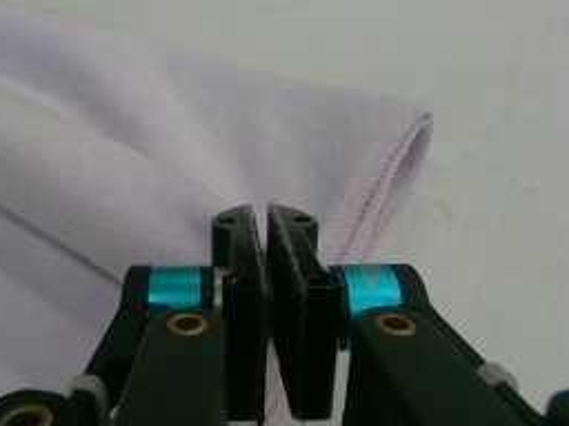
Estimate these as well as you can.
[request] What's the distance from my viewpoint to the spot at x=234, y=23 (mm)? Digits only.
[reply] 291
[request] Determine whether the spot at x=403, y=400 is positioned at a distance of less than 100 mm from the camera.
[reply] yep
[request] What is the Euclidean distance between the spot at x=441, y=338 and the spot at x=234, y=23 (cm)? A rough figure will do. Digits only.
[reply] 26
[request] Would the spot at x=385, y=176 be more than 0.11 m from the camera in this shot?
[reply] yep
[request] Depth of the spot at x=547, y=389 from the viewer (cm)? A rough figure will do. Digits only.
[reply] 15
